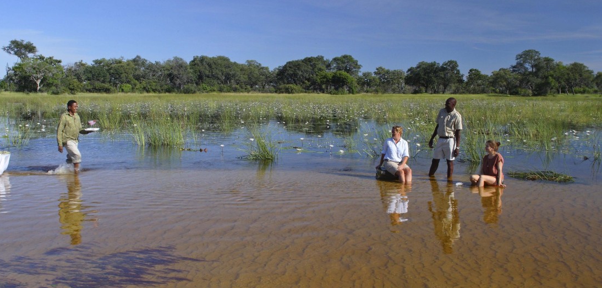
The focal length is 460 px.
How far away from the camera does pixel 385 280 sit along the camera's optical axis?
5.40 meters

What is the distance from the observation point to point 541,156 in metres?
14.8

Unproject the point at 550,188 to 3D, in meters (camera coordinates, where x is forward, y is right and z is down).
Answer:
(10.37, 5.56, 0.97)

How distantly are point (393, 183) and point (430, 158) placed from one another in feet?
13.8

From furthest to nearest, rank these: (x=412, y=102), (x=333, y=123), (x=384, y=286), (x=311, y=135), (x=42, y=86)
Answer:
(x=42, y=86) > (x=412, y=102) > (x=333, y=123) > (x=311, y=135) > (x=384, y=286)

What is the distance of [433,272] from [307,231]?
212 cm

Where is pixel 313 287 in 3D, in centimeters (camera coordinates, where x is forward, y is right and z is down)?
(520, 14, 159)

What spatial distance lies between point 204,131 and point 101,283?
16.6 meters

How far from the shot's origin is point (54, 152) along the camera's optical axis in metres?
15.1

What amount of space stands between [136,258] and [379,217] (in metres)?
4.01

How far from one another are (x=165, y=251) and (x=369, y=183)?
5.65 meters

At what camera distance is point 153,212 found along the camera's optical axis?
8060 mm

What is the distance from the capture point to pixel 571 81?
254ft

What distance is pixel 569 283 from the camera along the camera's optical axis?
536cm

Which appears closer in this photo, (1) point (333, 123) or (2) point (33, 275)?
(2) point (33, 275)

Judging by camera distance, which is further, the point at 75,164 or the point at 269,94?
the point at 269,94

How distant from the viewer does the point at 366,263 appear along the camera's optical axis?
5.88 metres

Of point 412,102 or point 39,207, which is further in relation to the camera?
point 412,102

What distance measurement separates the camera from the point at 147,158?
14.2 m

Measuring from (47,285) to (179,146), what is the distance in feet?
37.2

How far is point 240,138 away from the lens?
18.9 metres

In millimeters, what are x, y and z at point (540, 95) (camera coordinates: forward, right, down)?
(66196, 34525, -7057)

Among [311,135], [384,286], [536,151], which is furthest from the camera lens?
[311,135]
